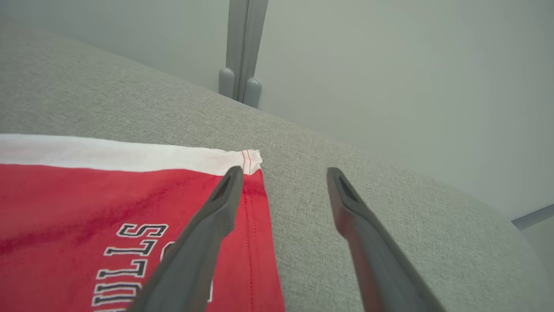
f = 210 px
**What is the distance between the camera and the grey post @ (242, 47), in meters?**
0.490 m

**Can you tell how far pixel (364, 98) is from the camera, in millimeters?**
490 mm

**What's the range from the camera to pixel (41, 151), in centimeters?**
13.7 cm

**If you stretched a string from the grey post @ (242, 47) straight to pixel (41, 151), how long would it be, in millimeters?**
436 mm

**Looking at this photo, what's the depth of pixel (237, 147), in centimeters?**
21.5 cm

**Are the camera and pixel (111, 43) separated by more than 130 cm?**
no

